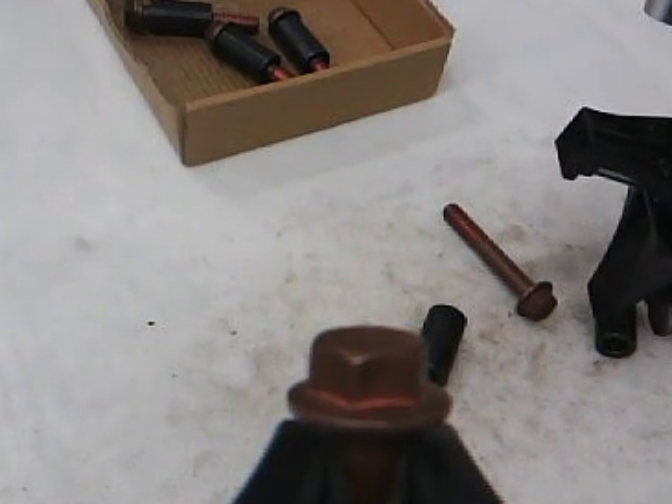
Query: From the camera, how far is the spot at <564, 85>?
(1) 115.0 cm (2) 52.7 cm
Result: (2)
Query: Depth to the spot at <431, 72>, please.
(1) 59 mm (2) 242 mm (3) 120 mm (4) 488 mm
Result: (4)
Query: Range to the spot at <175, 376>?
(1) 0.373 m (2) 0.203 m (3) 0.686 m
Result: (1)
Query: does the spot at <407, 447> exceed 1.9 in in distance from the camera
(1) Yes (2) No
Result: (1)
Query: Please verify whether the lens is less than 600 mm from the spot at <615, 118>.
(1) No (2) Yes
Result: (2)
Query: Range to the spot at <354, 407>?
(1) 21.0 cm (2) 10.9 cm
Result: (2)
